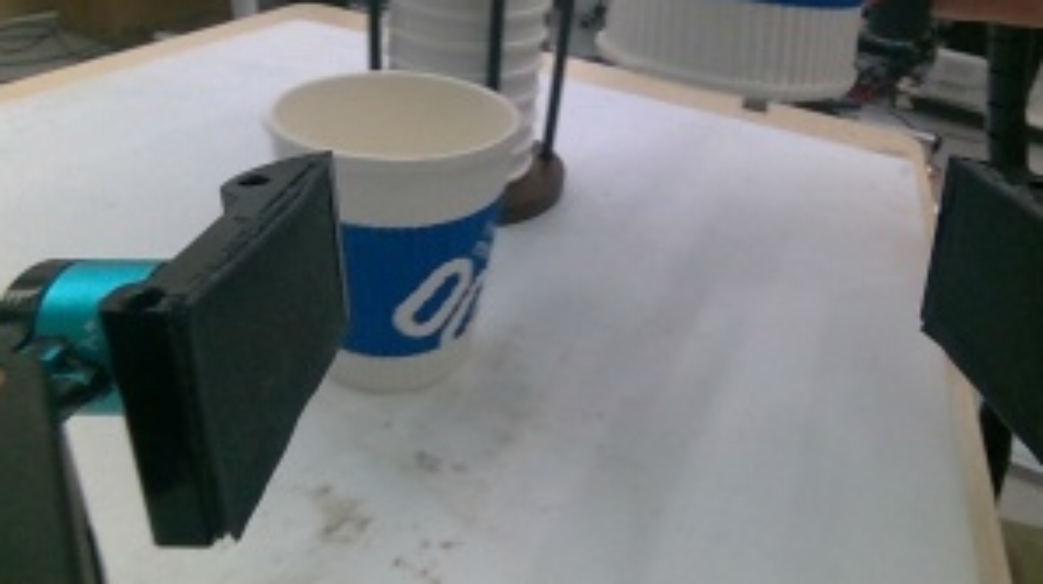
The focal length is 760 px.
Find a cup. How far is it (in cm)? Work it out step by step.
Pixel: (414, 127)
Edge pixels: (380, 71), (455, 366)
Apparent size = √((455 − 380)² + (366 − 71)²) = 304 px
True size ≈ 10.8 cm
Depth = focal length × true size / apparent size = 760 × 10.8 / 304 = 27.0 cm
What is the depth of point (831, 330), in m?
0.326
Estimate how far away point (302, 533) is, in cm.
20.7
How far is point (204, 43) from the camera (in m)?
0.563
